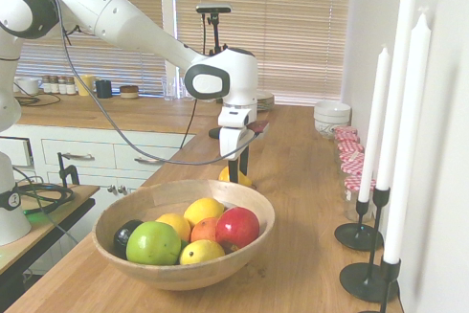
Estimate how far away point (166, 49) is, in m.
0.961
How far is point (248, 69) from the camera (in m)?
0.889
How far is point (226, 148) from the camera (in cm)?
88.9
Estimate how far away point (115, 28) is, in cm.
83.0
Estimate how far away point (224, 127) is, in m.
0.894
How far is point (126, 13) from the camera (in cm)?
83.2
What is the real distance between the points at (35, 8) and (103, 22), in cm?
12.5
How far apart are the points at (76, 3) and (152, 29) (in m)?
0.164
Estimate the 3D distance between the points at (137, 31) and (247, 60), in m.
0.258
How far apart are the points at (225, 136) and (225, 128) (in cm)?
1.9
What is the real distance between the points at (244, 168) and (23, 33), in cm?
58.7
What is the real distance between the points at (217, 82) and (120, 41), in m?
0.237
